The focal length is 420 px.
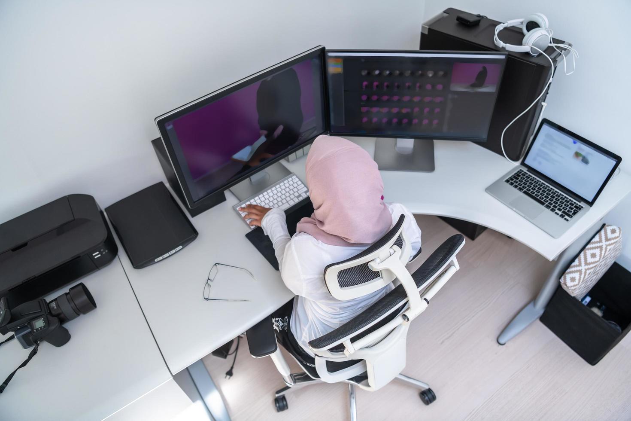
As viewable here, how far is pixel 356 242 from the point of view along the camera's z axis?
45.2 inches

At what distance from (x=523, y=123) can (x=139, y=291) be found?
150 cm

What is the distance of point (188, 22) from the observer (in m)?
1.43

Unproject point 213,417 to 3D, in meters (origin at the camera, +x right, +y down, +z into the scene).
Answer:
(-0.42, 0.86, 1.75)

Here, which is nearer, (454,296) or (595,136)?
(595,136)

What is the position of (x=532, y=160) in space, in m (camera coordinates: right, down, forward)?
(0.83, -0.19, 1.62)

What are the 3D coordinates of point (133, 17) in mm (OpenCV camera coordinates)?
(-573, -608, 1330)

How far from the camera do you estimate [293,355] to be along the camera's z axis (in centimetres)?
148

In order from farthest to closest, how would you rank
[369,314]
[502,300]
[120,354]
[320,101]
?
[502,300] → [320,101] → [120,354] → [369,314]

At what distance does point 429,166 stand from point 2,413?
1596 millimetres

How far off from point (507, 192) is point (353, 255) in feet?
2.47

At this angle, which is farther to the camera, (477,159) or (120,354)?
(477,159)

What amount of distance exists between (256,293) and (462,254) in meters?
1.29

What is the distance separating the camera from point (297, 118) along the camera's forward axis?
1.55 meters

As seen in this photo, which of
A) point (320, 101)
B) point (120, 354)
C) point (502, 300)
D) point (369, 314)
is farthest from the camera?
point (502, 300)

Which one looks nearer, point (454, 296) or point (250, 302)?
point (250, 302)

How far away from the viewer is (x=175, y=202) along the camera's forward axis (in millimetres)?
1605

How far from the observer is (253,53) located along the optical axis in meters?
1.66

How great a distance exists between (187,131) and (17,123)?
1.73ft

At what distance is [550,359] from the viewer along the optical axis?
1863 millimetres

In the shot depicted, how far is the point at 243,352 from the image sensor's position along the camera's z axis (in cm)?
197

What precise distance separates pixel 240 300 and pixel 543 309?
1418 millimetres

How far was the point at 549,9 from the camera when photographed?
5.18 ft
